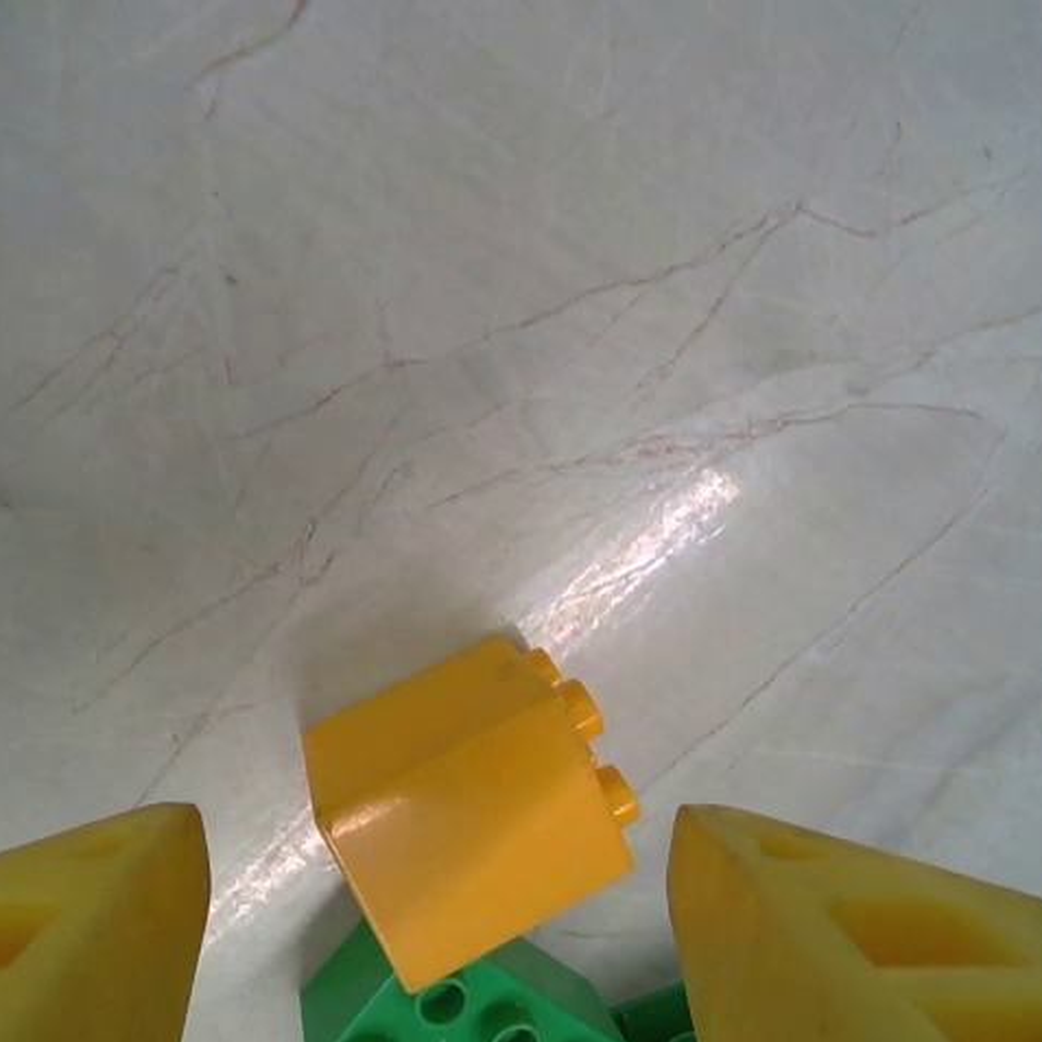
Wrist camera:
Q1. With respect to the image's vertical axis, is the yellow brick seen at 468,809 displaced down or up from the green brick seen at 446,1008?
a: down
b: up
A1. b

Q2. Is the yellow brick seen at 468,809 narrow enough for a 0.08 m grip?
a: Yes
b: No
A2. a

